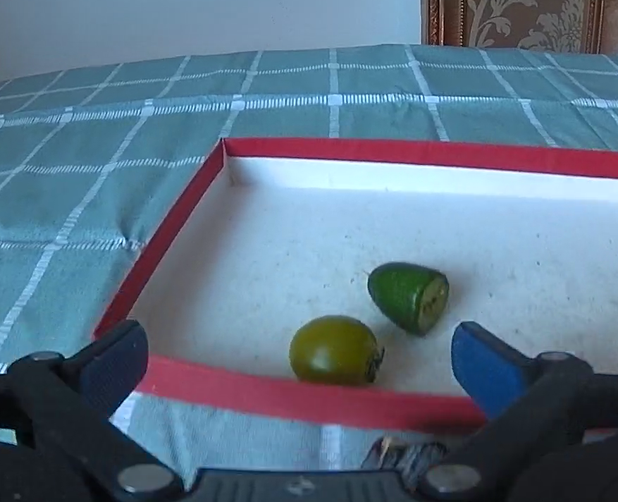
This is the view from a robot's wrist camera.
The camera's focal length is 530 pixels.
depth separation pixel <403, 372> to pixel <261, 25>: 56.5 cm
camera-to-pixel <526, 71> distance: 52.1 cm
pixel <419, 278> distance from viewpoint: 23.1 cm
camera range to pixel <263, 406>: 20.5 cm
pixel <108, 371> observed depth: 11.6 cm
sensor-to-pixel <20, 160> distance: 41.5 cm
